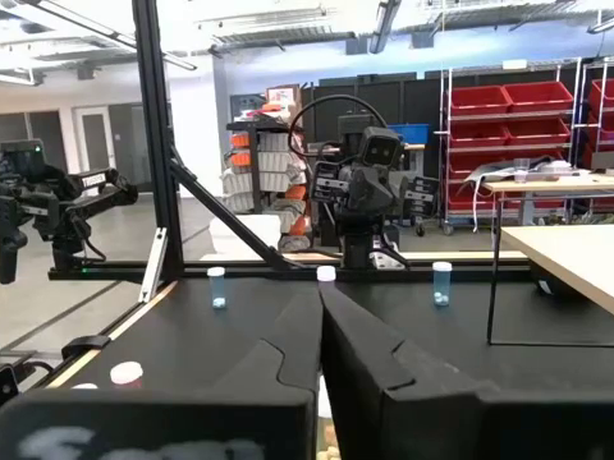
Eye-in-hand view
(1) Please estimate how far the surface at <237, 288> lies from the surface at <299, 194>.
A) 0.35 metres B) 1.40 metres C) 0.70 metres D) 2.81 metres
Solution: D
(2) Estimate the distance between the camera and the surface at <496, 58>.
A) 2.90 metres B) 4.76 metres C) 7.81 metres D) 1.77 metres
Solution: B
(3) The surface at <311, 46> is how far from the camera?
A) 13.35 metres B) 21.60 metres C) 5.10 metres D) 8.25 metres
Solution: C
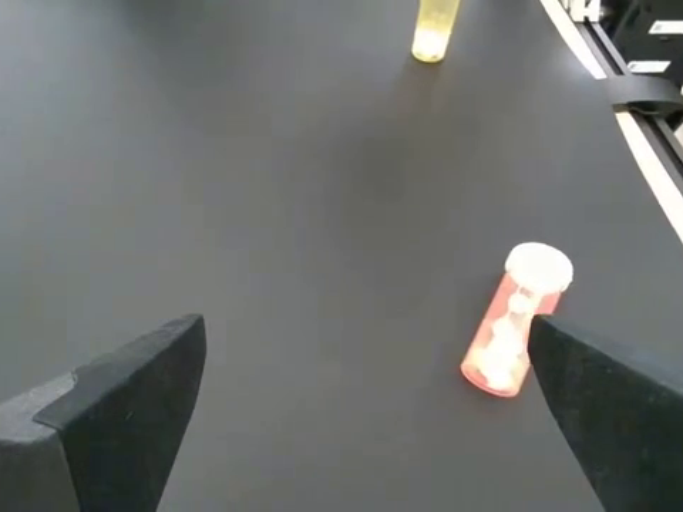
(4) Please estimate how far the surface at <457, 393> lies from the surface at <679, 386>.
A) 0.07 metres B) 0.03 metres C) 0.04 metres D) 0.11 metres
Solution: D
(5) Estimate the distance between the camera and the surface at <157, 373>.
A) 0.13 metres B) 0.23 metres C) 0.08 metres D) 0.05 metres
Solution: C
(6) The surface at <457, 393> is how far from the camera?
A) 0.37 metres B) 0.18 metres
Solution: B
